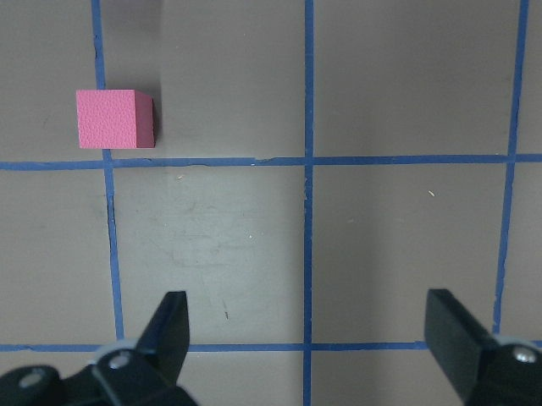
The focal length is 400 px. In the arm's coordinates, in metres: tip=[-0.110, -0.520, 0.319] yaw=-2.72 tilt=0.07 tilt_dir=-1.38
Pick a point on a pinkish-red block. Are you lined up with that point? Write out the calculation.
Pinkish-red block: pixel (113, 117)
Spot straight below the gripper: (289, 197)
Gap right in the picture ≈ -0.181 m
Gap up in the picture ≈ 0.093 m
Picture right, in the arm's axes = (cos(yaw), sin(yaw)) = (cos(-2.72), sin(-2.72)) = (-0.912, -0.409)
Picture up, in the arm's axes = (-sin(yaw), cos(yaw)) = (0.409, -0.912)
Move = gap right × picture right + gap up × picture up = -0.181 × (-0.912, -0.409) + 0.093 × (0.409, -0.912) = (0.203, -0.011) m
New position = tip + move = (-0.110, -0.520) + (0.203, -0.011) = (0.093, -0.531) m
Length of the move = √(0.203² + (-0.011)²) = 0.203 m
Lined up (within 0.02 m)? 0.203 ≥ 0.02, so no
